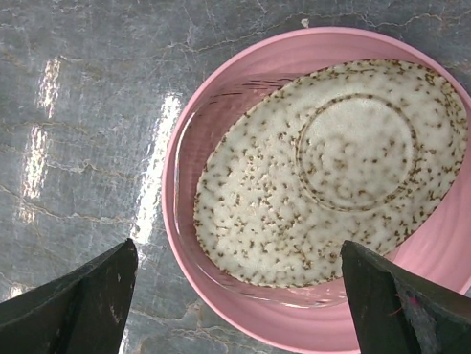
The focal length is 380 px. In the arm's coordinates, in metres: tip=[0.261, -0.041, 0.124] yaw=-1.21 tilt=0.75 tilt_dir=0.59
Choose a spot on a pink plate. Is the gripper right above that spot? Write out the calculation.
Pink plate: at (448, 250)
Going straight down, the gripper lands at: (269, 212)
Error right in the image ~ 0.110 m
Error up in the image ~ -0.022 m
Image right, in the arm's axes = (cos(yaw), sin(yaw)) = (cos(-1.21), sin(-1.21)) = (0.353, -0.936)
Image up, in the arm's axes = (-sin(yaw), cos(yaw)) = (0.936, 0.353)
Move = error right * image right + error up * image up = 0.110 * (0.353, -0.936) + (-0.022) * (0.936, 0.353) = (0.018, -0.111) m
Target = tip + move = (0.261, -0.041) + (0.018, -0.111) = (0.279, -0.152) m
Distance to move = sqrt(0.018**2 + (-0.111)**2) = 0.112 m
Lined up (within 0.02 m)? 0.112 >= 0.02, so no
